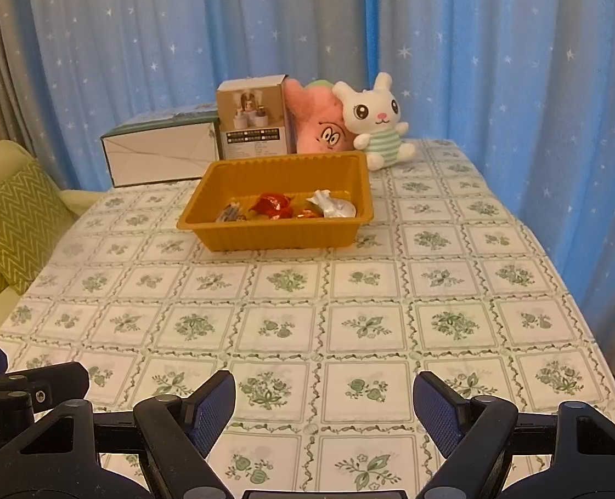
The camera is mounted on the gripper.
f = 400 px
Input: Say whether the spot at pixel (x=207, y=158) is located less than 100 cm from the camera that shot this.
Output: yes
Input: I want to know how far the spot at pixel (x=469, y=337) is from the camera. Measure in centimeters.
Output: It's 41.8 cm away.
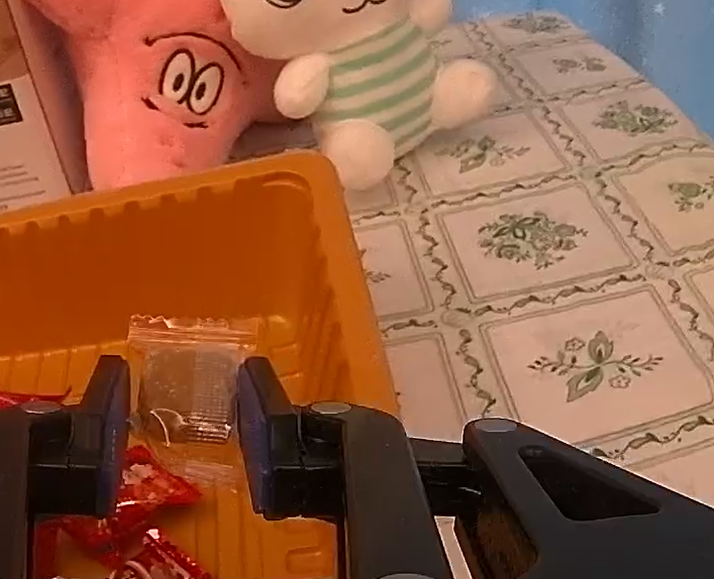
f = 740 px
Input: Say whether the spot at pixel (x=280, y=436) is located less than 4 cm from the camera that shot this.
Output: no
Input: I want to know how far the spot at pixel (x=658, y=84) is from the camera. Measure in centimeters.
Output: It's 67.6 cm away.
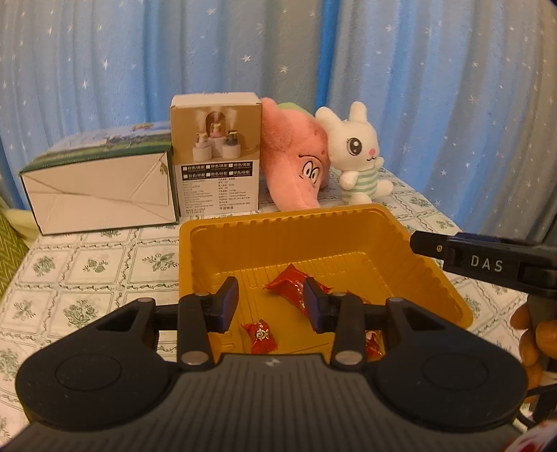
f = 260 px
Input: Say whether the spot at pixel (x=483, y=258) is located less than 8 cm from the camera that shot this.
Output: no
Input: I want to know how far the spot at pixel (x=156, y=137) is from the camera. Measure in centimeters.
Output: It's 36.6 cm away.
